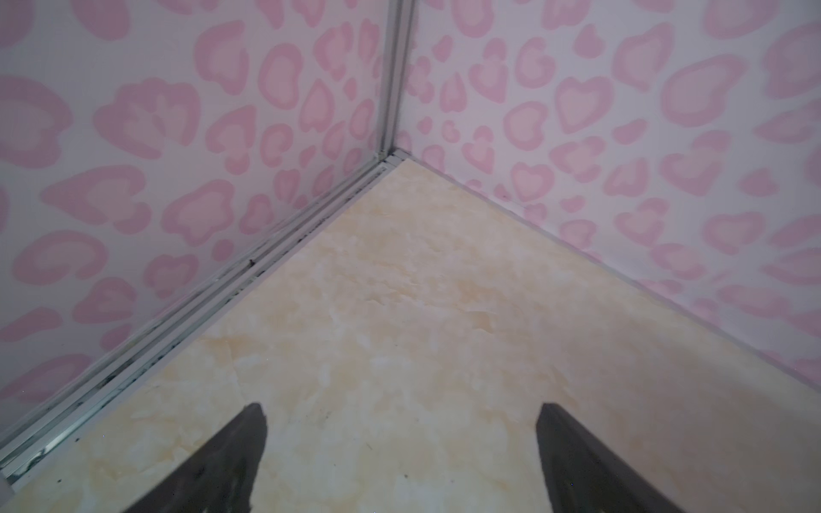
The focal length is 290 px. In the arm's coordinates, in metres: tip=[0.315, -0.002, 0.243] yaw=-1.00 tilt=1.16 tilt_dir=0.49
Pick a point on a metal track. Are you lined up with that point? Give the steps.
Metal track: pixel (249, 285)
Spot straight below the gripper: (357, 472)
Error right in the image ≈ -0.156 m
Error up in the image ≈ 0.182 m
Image right, in the arm's axes = (cos(yaw), sin(yaw)) = (cos(-1.00), sin(-1.00)) = (0.540, -0.841)
Image up, in the arm's axes = (-sin(yaw), cos(yaw)) = (0.841, 0.540)
Move = error right × image right + error up × image up = -0.156 × (0.540, -0.841) + 0.182 × (0.841, 0.540) = (0.069, 0.229) m
New position = tip + move = (0.315, -0.002) + (0.069, 0.229) = (0.384, 0.227) m
Length of the move = √(0.069² + 0.229²) = 0.239 m
Lined up (within 0.02 m)? 0.239 ≥ 0.02, so no
